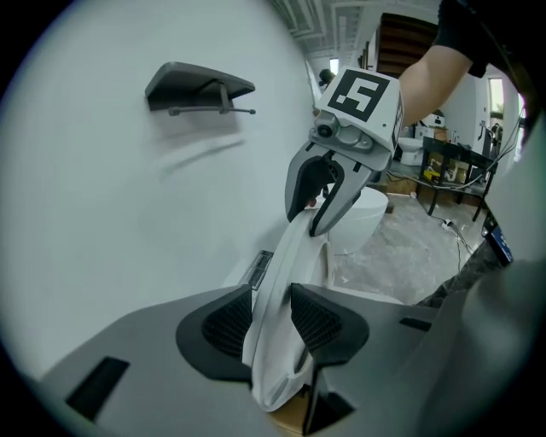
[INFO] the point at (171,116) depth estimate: 7.5 in
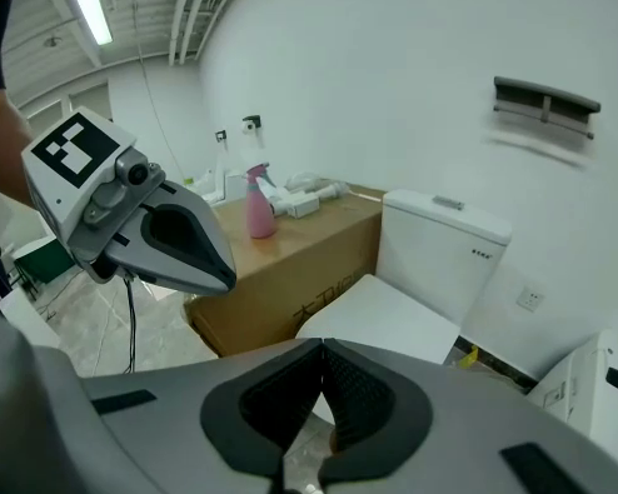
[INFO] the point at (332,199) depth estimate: 31.1 in
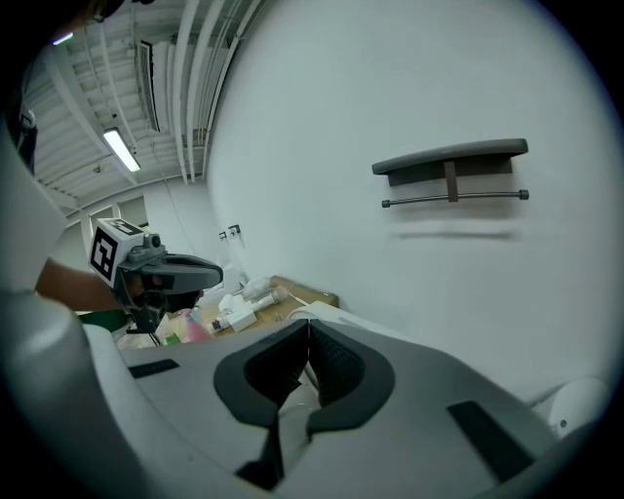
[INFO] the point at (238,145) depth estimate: 38.4 in
